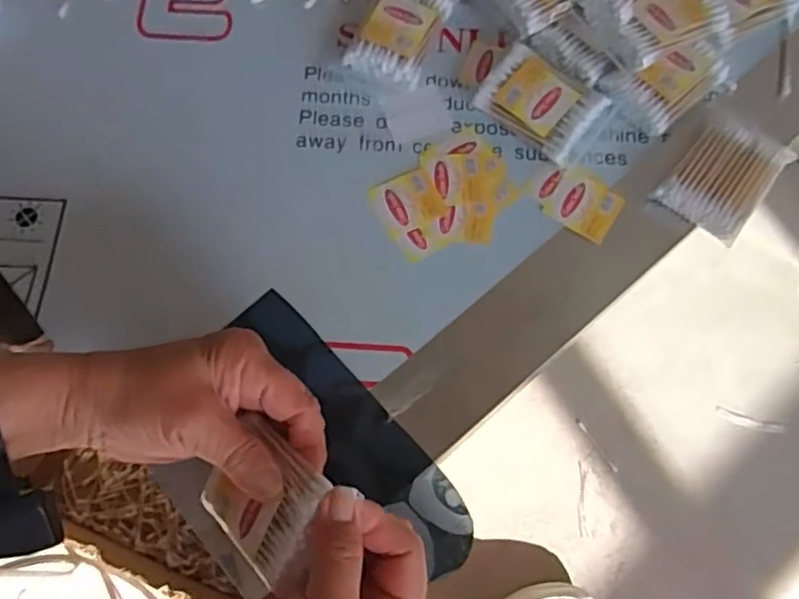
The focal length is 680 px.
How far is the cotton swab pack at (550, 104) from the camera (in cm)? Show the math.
Opposite edges: (494, 66), (593, 135)
True span ≈ 8.1 cm
Span in pixels = sqrt((593 - 494)^2 + (135 - 66)^2) = 121 px
Distance = focal length * true span / span in pixels = 680 * 8.1 / 121 = 45.5 cm
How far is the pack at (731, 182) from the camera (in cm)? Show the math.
Opposite edges: (761, 134), (692, 227)
True span ≈ 7.5 cm
Span in pixels = sqrt((761 - 692)^2 + (227 - 134)^2) = 116 px
Distance = focal length * true span / span in pixels = 680 * 7.5 / 116 = 44.0 cm
